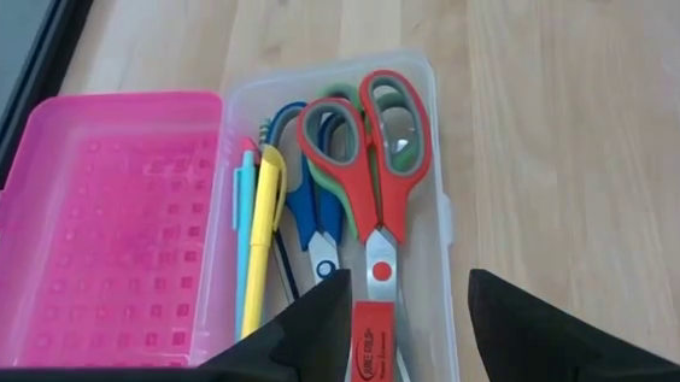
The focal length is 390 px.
With image x growing to the right, if the target is the red eraser @ (373, 354) and the gripper is at the pink lid @ (103, 229), is the error (target x minus gripper x) negative or positive? Answer: Positive
In pixel coordinates, is x of the yellow pencil @ (264, 235) minus x of the red eraser @ (373, 354) negative or positive? Answer: Negative
Which side, left or right, should the arm veer to avoid clipping the pink lid @ (103, 229)? Answer: Right
